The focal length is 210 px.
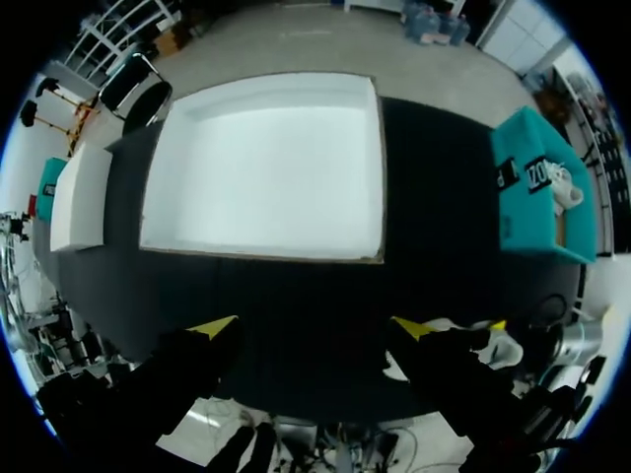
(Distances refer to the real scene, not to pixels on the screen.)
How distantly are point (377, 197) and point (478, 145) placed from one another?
0.329 meters

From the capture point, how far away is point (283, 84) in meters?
0.276

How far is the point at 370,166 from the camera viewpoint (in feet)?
1.022

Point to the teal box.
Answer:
[537,188]

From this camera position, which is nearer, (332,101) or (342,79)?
(342,79)

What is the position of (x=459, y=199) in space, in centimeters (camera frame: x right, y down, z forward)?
(27.3, -8.2, 32.5)

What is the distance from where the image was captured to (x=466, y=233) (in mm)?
322

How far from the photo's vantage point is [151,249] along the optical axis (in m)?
0.254

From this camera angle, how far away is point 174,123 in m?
0.283

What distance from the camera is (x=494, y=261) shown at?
0.316 metres

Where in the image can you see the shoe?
(502, 347)

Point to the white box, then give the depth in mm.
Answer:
(267,168), 344 mm

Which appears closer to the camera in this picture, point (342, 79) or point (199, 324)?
point (342, 79)

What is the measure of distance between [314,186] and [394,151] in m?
0.164

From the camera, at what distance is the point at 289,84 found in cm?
27.7

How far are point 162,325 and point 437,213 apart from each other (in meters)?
0.623

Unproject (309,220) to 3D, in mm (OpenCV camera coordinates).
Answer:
(-13, -36, 337)

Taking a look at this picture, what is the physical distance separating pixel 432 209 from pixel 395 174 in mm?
90

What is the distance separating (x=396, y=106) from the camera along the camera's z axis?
13.24 inches
